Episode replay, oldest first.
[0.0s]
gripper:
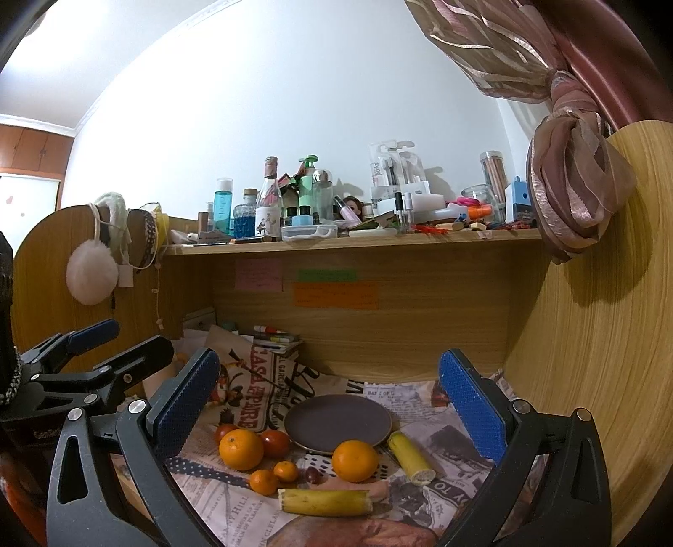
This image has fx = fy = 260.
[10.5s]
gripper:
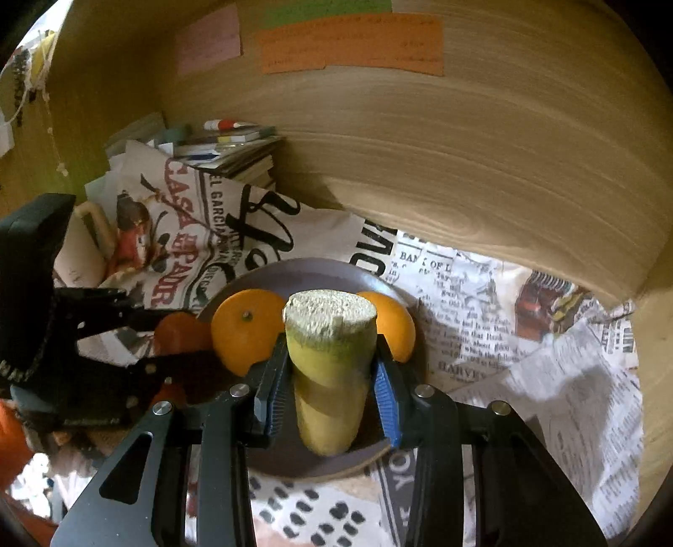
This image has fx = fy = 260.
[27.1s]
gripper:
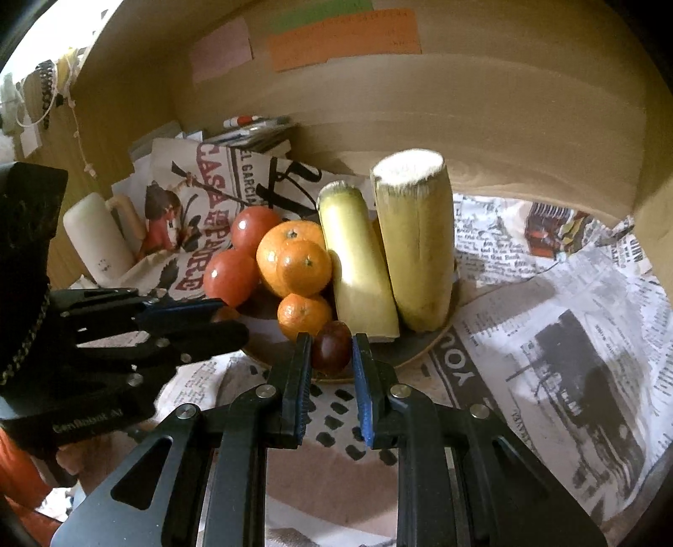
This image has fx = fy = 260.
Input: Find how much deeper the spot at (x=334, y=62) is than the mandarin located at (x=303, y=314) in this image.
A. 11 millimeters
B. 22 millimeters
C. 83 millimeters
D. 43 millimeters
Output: C
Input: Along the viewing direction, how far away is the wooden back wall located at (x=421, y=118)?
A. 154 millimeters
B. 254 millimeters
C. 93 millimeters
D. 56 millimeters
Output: B
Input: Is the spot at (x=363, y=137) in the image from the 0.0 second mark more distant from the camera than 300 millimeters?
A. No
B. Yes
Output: B
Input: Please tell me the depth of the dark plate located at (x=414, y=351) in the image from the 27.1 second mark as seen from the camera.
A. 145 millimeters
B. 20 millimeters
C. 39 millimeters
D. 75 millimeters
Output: A
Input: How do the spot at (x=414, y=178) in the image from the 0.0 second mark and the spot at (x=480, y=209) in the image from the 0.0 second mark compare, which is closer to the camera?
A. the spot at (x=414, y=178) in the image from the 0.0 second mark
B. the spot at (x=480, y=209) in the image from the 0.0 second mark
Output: B
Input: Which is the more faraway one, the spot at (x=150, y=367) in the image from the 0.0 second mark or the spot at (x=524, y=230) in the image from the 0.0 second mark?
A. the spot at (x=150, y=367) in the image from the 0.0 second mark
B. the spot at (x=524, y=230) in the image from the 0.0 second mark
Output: B
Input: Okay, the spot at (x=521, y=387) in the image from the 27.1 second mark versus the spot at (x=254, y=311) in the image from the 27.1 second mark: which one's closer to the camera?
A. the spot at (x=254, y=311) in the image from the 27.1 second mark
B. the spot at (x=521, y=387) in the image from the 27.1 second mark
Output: B
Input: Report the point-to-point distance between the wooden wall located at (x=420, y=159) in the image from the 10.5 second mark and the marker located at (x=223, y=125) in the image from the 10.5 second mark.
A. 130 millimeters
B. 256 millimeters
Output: B
